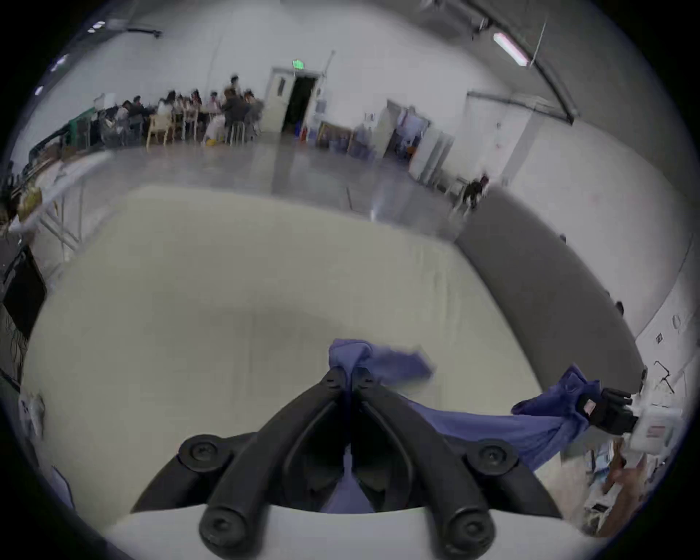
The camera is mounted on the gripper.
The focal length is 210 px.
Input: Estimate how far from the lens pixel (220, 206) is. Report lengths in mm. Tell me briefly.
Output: The camera sees pixel (220, 206) at a depth of 734 mm.
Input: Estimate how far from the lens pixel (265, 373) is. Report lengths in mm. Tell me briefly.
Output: The camera sees pixel (265, 373) at a depth of 384 mm.
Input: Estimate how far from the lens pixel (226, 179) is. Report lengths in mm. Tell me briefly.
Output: The camera sees pixel (226, 179) at a depth of 2001 mm.
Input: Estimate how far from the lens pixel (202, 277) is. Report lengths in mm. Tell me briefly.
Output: The camera sees pixel (202, 277) at a depth of 478 mm.
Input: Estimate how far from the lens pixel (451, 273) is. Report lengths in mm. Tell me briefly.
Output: The camera sees pixel (451, 273) at a depth of 974 mm.
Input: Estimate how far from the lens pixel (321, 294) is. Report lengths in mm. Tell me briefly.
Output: The camera sees pixel (321, 294) at a depth of 594 mm.
